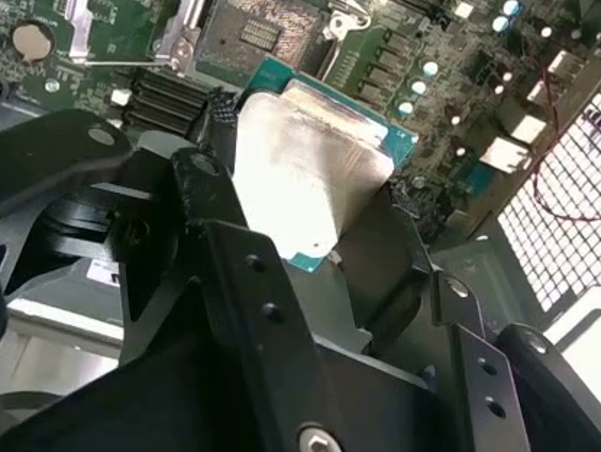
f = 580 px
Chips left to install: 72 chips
Query: which is nearer, the socket located at <258, 22> or the chip located at <301, 168>
Result: the chip
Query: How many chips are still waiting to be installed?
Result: There are 72 chips left to install.
Query: What distance is there between the socket located at <258, 22> and the chip located at <301, 168>?
Result: roughly 7.1 in
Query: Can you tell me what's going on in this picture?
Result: A black robotic gripper holds a silver-topped chip with a teal edge over a green circuit board inside a computer case.
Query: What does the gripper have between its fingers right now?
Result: A silver-topped computer chip
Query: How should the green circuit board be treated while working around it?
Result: Avoid bumping or pressing on its small components, and guard against static.
